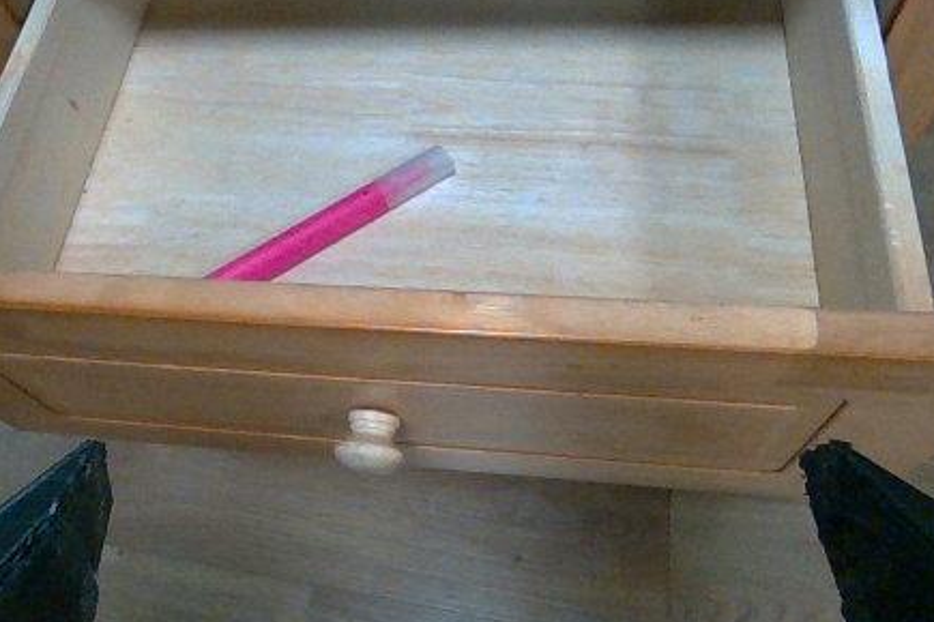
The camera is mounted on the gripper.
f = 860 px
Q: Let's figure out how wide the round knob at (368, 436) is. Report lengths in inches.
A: 0.8
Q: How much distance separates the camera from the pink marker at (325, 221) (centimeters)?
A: 37.6
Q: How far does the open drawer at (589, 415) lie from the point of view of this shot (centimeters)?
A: 27.7
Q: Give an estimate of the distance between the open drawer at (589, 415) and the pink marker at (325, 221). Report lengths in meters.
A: 0.151
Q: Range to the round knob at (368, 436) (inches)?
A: 11.6
